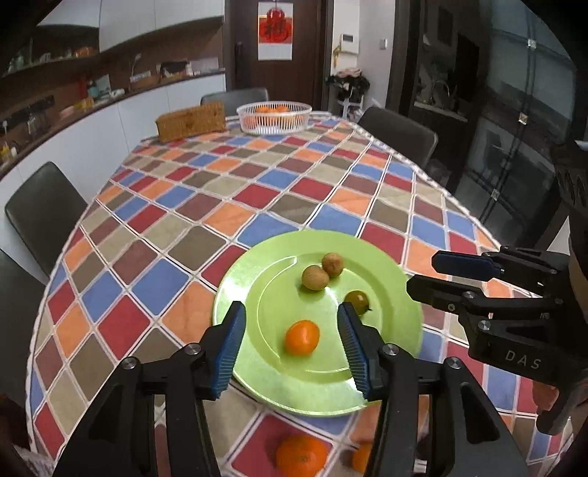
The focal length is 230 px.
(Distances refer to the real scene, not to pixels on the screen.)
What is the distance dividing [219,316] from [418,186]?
1.598 feet

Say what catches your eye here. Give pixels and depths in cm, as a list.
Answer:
- green plate [279, 382]: 17.0 cm
- mandarin [302, 337]: 18.5 cm
- green-brown fruit [358, 301]: 21.4 cm
- wicker box [191, 121]: 64.1 cm

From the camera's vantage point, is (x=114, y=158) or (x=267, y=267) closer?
(x=267, y=267)

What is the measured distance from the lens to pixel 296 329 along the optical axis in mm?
189

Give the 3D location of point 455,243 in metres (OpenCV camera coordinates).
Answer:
(0.285, -0.011, 0.319)

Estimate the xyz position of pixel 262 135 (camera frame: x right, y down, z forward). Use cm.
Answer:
(-9.0, -35.8, 64.3)

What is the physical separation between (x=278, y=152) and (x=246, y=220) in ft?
0.93

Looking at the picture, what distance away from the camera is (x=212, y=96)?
90.5cm

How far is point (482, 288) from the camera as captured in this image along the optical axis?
25.2 centimetres

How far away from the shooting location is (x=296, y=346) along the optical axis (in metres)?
0.18

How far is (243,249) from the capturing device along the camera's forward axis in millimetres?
298

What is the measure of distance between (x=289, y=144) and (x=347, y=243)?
425mm

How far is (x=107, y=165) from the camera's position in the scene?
110.2cm

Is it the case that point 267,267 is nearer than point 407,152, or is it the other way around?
point 267,267

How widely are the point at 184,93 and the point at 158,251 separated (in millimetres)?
1647

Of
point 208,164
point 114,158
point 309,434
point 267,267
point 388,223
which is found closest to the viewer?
point 309,434

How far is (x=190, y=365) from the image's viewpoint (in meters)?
0.07

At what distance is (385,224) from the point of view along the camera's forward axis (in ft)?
1.13
